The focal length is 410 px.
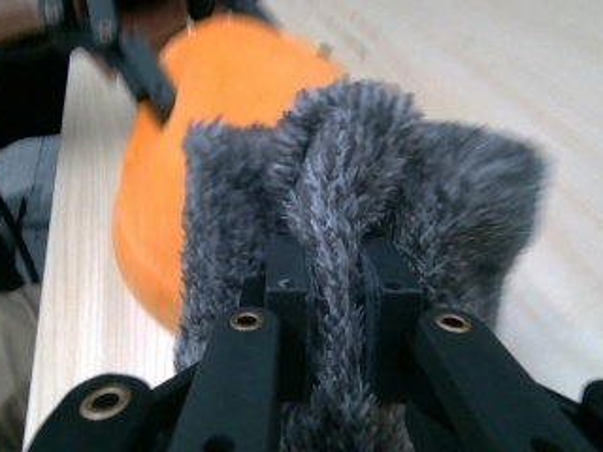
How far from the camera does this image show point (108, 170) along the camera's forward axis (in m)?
0.287

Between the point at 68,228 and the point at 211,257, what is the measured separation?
0.681ft

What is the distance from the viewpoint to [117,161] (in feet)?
0.962

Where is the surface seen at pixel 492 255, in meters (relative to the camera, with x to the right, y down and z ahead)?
(0.043, 0.007, 0.093)

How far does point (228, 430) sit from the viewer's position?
0.153 ft

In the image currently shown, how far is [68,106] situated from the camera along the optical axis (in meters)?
0.357

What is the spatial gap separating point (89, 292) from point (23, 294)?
169 millimetres

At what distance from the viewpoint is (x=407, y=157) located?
3.52 inches

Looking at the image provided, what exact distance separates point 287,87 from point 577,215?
171 mm

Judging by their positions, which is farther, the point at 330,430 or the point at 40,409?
the point at 40,409

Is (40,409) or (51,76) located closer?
(40,409)

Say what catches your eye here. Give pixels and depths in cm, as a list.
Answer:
- grey fur [357,177]: 8.5 cm

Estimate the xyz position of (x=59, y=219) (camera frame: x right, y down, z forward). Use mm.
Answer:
(-157, -4, 258)

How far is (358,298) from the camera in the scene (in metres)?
0.081

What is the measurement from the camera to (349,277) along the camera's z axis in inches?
3.20

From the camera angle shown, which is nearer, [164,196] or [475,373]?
[475,373]

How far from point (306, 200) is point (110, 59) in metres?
0.128

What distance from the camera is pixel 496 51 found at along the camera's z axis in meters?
0.334
